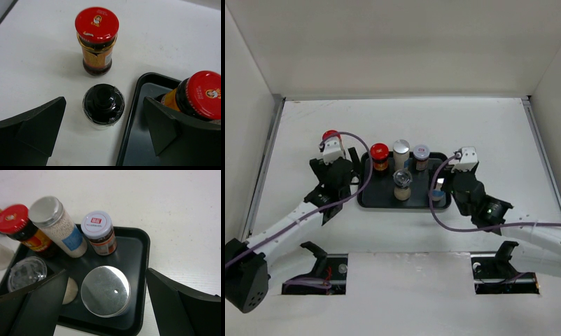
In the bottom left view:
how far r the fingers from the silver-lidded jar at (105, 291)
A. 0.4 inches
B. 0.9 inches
B.
